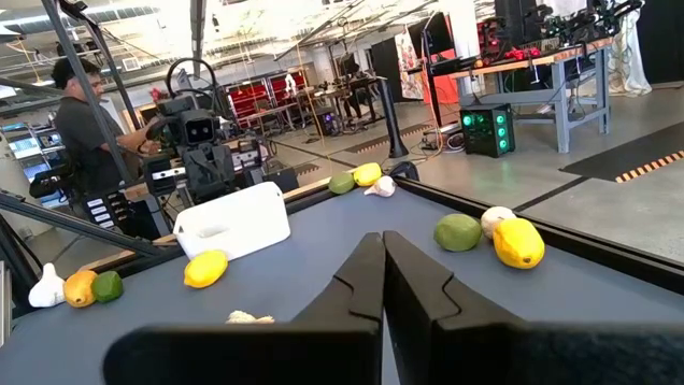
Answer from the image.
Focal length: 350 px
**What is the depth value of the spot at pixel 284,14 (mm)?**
4917

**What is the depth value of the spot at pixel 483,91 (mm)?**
3827

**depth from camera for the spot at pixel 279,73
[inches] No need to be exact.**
202

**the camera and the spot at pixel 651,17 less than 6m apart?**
yep

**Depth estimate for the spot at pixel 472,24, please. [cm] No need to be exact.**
376

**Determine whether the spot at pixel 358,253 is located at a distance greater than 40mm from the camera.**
yep

